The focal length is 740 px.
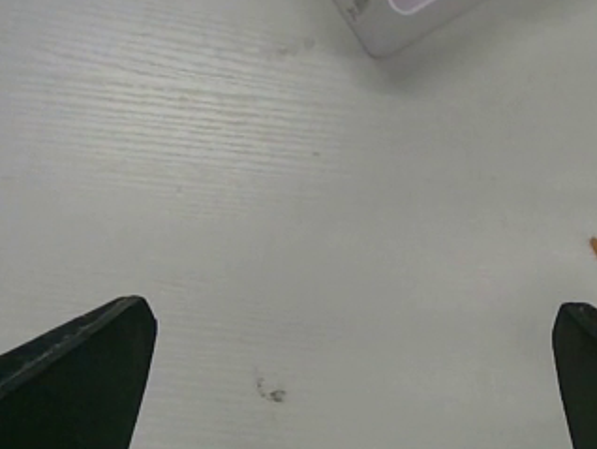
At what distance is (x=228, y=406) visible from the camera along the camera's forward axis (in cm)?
38.5

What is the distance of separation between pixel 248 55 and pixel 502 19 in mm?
150

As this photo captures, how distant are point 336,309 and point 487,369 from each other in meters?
0.090

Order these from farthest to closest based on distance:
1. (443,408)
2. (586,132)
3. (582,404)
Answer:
1. (586,132)
2. (443,408)
3. (582,404)

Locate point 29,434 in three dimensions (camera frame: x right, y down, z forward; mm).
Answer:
(-37, 29, 105)

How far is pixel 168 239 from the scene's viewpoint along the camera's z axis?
0.393m

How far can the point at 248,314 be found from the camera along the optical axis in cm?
39.2

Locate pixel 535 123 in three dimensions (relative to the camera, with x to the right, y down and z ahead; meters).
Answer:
(0.139, -0.059, 0.417)

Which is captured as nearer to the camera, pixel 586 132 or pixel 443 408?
pixel 443 408

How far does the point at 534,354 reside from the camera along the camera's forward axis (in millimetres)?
401

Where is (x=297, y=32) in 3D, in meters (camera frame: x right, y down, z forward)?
(0.000, -0.106, 0.412)

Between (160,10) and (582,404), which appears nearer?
(582,404)

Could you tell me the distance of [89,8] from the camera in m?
0.404

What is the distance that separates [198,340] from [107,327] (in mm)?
258

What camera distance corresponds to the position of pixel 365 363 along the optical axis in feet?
1.290

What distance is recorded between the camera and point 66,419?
116mm

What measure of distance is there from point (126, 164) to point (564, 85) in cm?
25.3

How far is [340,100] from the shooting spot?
1.343 ft

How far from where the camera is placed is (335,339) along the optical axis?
39.3 cm

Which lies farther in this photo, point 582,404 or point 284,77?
point 284,77

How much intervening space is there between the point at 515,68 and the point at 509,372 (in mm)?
176

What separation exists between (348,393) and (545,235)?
143 millimetres

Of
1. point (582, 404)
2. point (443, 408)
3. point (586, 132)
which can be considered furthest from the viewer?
point (586, 132)
